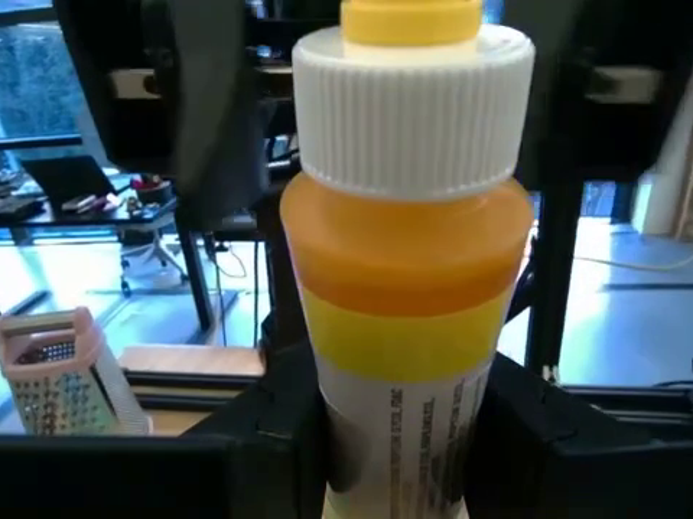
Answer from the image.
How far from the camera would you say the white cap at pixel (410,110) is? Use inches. 1.8 in.
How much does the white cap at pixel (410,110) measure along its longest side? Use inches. 1.0 in.
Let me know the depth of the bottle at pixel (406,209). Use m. 0.052 m.
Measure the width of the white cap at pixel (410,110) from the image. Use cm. 1.5 cm.
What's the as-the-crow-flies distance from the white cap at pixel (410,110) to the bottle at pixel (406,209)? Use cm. 1.1 cm.
